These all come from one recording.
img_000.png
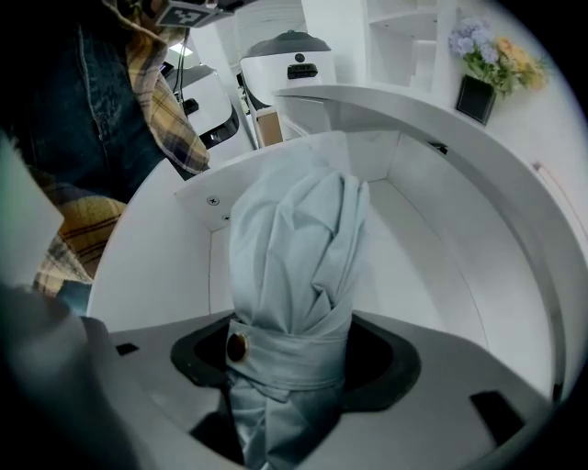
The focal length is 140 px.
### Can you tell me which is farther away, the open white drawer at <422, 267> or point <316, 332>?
open white drawer at <422, 267>

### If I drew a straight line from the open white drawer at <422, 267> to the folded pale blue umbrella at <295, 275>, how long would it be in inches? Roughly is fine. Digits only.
6

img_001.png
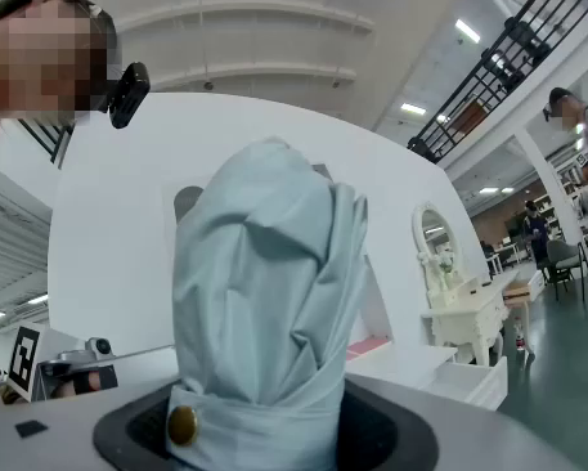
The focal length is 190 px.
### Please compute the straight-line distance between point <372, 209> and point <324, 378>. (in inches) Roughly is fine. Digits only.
63

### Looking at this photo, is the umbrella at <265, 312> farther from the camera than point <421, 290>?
No.

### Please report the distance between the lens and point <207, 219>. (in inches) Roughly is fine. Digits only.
3

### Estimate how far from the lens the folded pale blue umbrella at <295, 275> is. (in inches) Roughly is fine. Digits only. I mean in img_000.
3

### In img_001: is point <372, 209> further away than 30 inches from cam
Yes.

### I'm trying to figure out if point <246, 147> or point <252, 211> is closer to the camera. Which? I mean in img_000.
point <252, 211>

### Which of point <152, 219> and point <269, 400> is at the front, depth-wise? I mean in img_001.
point <269, 400>

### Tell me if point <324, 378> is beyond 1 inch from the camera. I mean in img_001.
Yes.

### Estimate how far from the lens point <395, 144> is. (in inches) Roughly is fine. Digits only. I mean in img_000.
6

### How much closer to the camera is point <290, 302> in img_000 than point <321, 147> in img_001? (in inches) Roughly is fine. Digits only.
63

